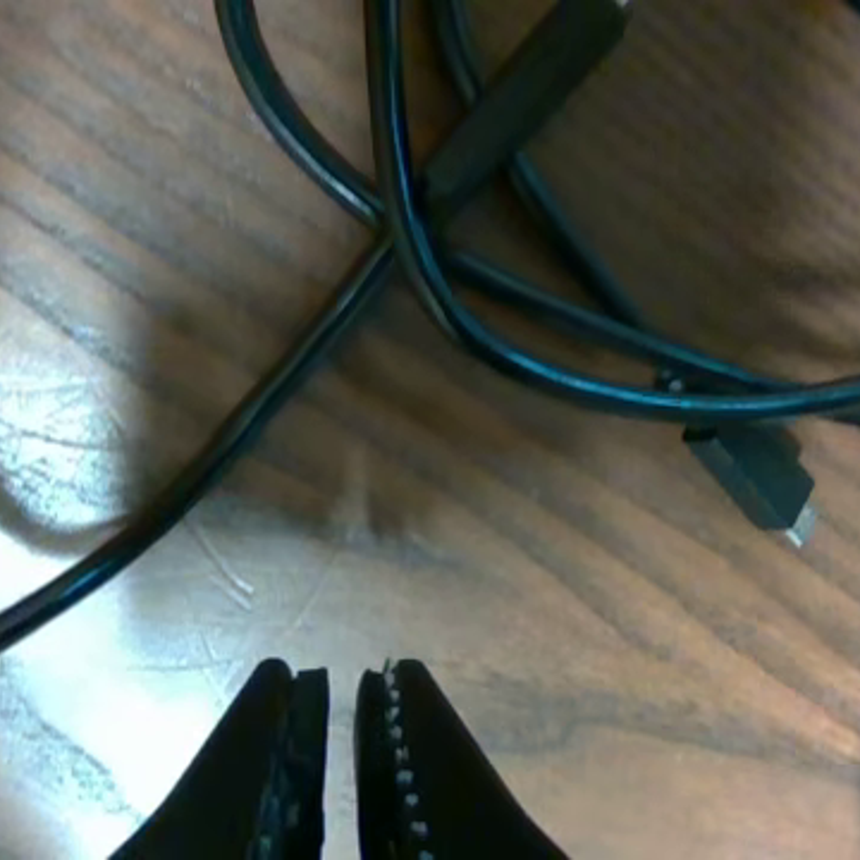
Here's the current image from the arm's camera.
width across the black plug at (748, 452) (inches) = 0.5
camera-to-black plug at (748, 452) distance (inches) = 4.6
